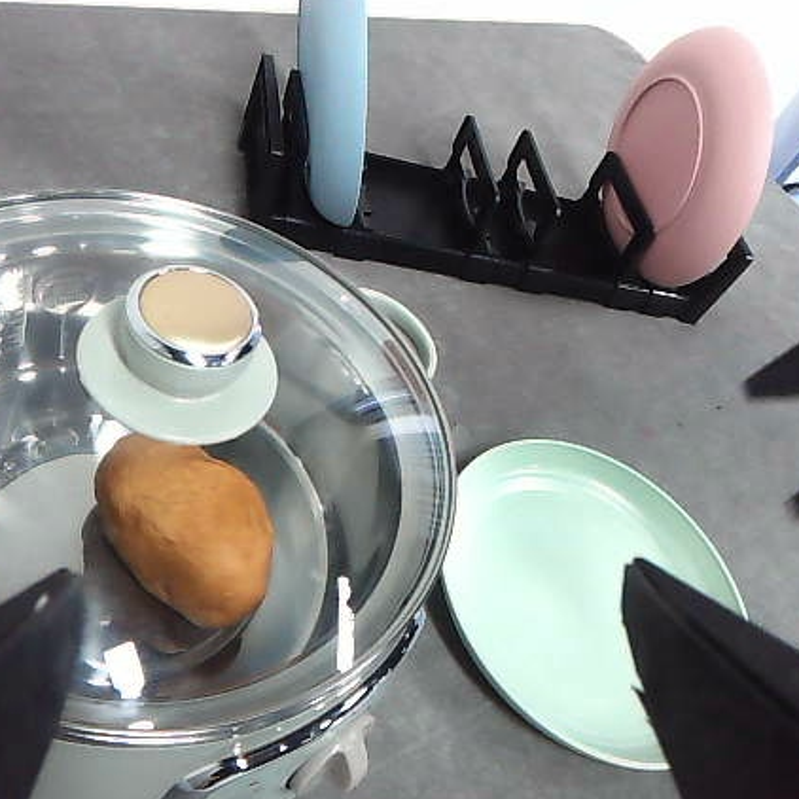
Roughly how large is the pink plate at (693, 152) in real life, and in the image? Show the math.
Physical size ≈ 18.9 cm
Opposite edges: (691, 33), (691, 283)
Apparent size = 283 − 33 = 250 px
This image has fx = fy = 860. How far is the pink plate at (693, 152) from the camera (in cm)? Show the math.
Distance from the camera = focal length × physical size / apparent size = 860 × 18.9 / 250 = 65.0 cm
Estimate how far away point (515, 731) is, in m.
0.454
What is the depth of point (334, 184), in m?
0.576
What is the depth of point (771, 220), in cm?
94.8
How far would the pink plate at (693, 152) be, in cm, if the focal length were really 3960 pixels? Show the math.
Distance from the camera = focal length × physical size / apparent size = 3960 × 18.9 / 250 = 299.4 cm
